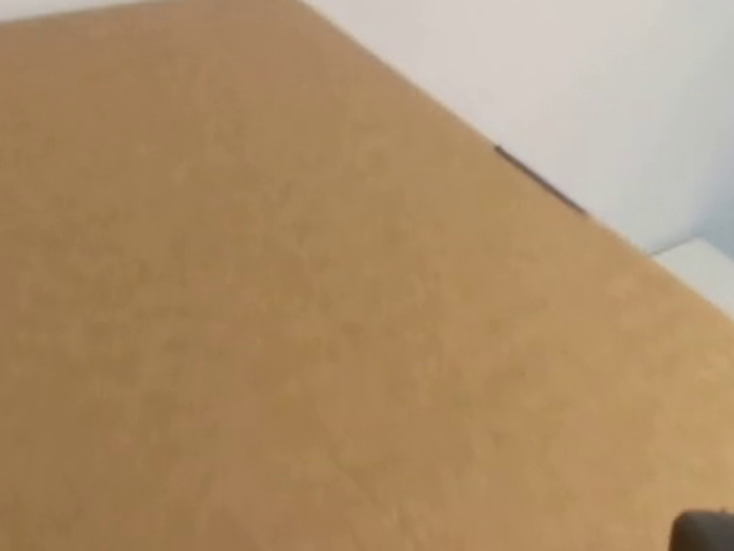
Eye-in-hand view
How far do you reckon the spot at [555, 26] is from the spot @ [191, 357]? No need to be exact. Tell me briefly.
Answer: 396 millimeters
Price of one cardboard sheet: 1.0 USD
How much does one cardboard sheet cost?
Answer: 1.0 USD
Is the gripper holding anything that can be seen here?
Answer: Nothing that can be seen.
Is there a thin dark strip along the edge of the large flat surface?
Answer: Yes, there is.
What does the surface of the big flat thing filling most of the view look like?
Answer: It is mostly plain, with faint, blurry mottling.
